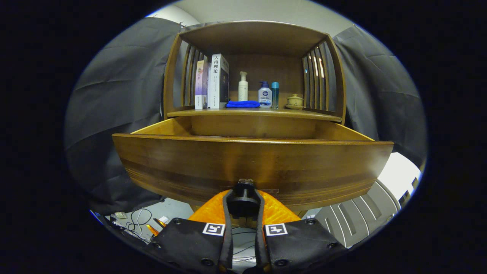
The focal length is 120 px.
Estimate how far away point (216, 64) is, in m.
0.372
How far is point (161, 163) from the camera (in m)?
0.142
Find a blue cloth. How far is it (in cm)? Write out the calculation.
Pixel: (244, 104)
Endpoints: (226, 104), (259, 104)
Apparent span = 259 - 226 = 33 px
Real span ≈ 13.1 cm
Depth = focal length × real span / apparent span = 120 × 13.1 / 33 = 47.6 cm
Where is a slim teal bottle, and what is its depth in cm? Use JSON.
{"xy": [274, 86], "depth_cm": 48.9}
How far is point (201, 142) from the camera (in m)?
0.125
